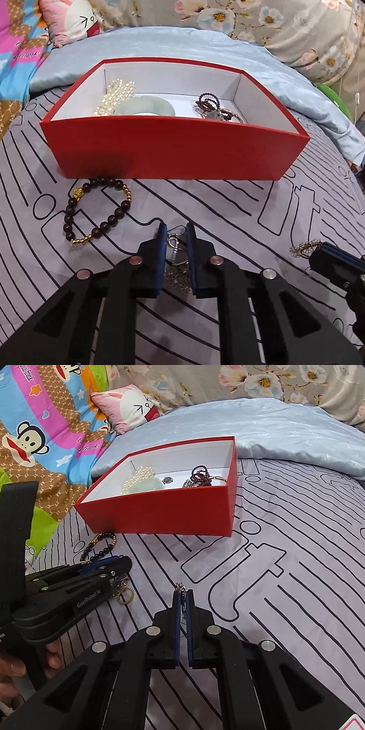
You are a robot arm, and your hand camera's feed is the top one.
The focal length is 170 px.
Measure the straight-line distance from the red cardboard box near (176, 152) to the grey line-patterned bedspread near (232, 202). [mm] 68 millimeters
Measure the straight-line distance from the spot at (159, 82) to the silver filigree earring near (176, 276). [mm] 262 millimeters
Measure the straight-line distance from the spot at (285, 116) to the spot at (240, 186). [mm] 97 millimeters
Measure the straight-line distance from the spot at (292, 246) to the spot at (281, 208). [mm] 42 millimeters
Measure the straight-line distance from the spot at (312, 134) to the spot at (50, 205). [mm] 434 millimeters
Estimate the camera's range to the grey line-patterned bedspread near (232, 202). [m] 0.150 meters
